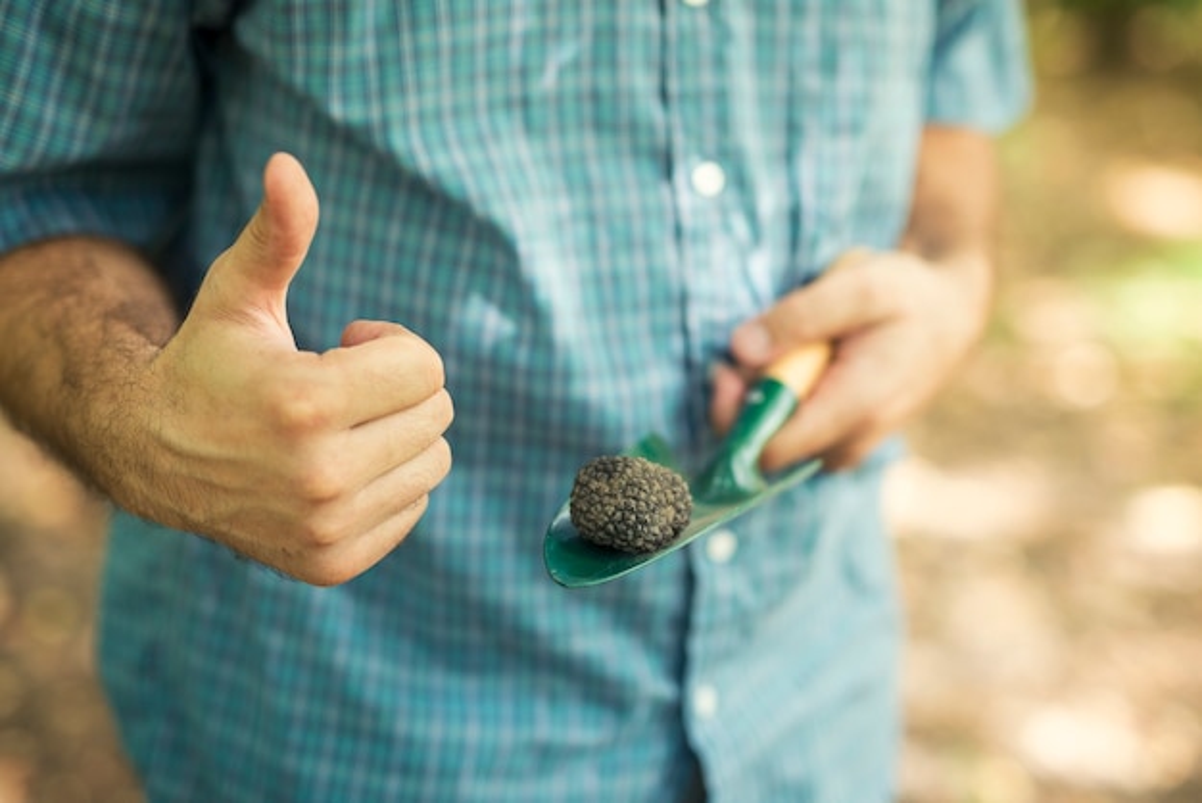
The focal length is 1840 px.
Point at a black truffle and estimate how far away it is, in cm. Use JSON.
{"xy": [628, 504], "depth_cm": 59.6}
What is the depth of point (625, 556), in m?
0.593
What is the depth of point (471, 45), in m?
0.649
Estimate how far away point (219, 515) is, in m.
0.556
